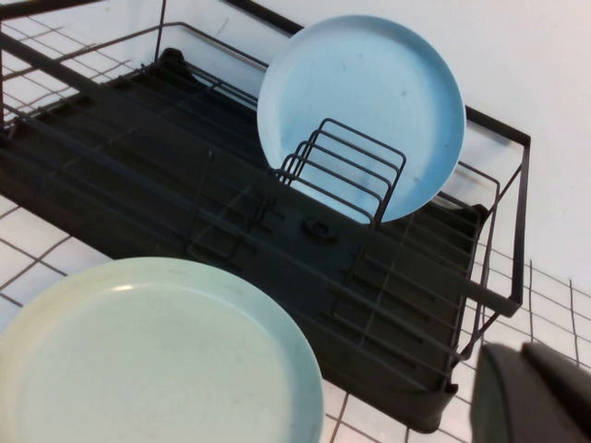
1. How far off is point (343,51) from whoever took this picture?
(A) 504 millimetres
(B) 320 millimetres
(A)
2. how far away is the rack @ (185,185) from the camera in this shot
(A) 233 millimetres
(B) 493 millimetres
(C) 160 millimetres
(D) 339 millimetres
(B)
3. How far into the scene is point (375,360), counting from the camera?
(A) 765 millimetres
(B) 204 millimetres
(C) 1482 millimetres
(D) 395 millimetres
(D)
4. What's the length of the vector from point (362,300) to the rack @ (185,185)?
(A) 189 millimetres
(B) 92 millimetres
(C) 45 millimetres
(A)
5. How far is point (30,71) to point (155,165)?
(A) 40 millimetres
(B) 81 millimetres
(C) 162 millimetres
(D) 324 millimetres
(C)
6. Which of point (362,300) and point (30,71) is the camera farther from?
(A) point (30,71)
(B) point (362,300)
(A)
7. How far are point (552,338) and point (343,51) from each other?
(A) 334 millimetres
(B) 90 millimetres
(C) 173 millimetres
(D) 644 millimetres
(A)
8. Point (552,338) is how far from the camera?
(A) 534 millimetres
(B) 65 millimetres
(C) 265 millimetres
(D) 132 millimetres
(A)
